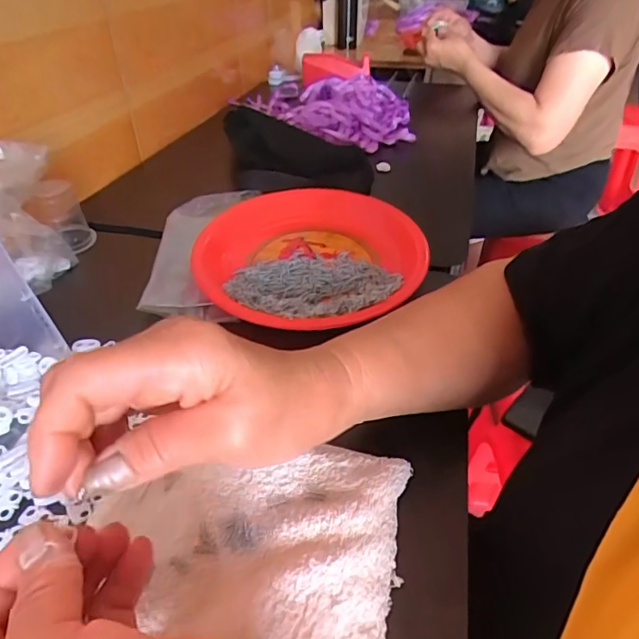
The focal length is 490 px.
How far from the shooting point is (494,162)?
44.54 inches

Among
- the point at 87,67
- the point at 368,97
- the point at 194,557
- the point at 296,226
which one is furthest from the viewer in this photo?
the point at 368,97

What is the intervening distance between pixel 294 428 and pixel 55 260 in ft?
1.387

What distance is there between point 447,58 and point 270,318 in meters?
0.921

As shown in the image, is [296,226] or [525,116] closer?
[296,226]

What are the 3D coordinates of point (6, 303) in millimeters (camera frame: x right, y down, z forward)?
(-244, -12, 384)

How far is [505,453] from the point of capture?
60.4 cm

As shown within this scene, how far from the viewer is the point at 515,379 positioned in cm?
34.7

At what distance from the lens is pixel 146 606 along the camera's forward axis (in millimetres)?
245

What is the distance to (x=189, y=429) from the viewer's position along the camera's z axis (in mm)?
198

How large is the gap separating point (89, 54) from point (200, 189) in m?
0.226

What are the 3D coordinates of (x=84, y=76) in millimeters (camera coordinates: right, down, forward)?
(-336, -348, 706)

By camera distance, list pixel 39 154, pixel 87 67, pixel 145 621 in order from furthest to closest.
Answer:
pixel 87 67, pixel 39 154, pixel 145 621

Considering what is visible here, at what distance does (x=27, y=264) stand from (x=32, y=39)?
1.052ft

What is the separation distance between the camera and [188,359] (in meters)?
0.192

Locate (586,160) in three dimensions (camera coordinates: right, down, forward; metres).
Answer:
(0.590, -0.351, 1.089)

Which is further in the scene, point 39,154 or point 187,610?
point 39,154

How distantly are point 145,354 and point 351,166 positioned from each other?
45.9cm

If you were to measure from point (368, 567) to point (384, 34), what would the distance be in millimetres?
1901

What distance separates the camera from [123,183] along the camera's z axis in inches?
28.82

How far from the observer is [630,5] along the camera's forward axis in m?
0.852

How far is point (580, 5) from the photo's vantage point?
890mm

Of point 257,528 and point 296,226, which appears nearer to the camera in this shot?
point 257,528
